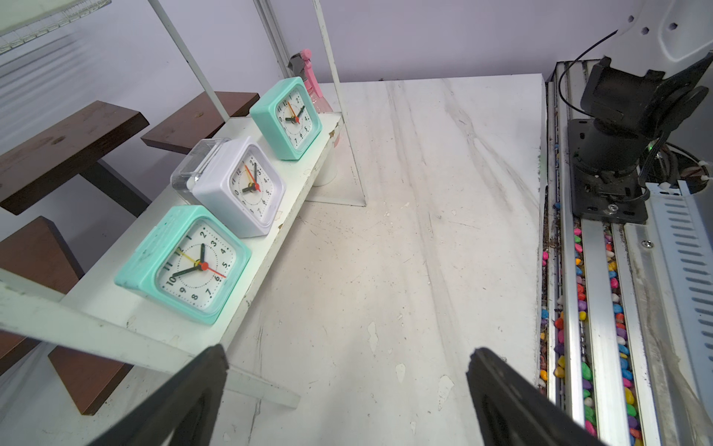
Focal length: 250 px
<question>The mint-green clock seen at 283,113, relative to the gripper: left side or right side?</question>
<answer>left</answer>
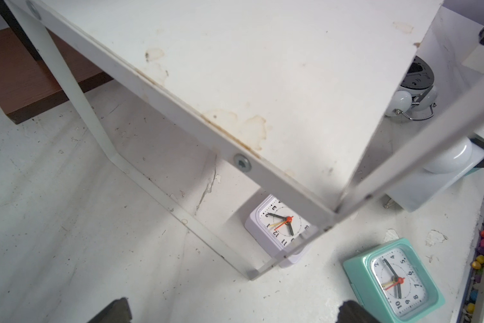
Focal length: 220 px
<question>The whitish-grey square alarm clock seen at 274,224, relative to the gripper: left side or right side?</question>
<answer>right</answer>
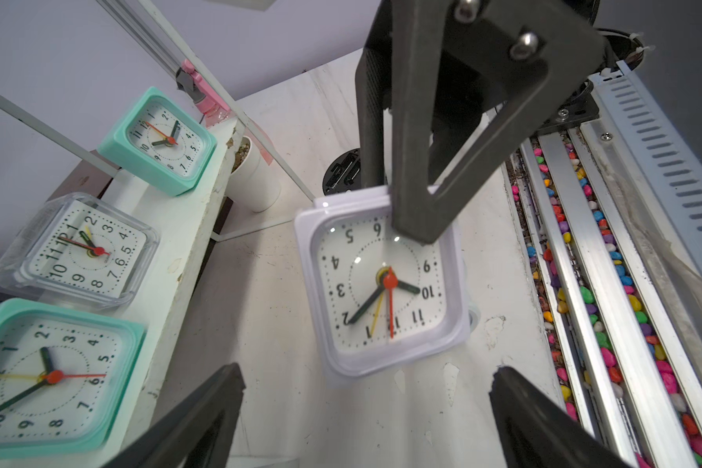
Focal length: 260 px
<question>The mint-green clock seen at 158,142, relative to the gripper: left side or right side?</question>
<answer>left</answer>
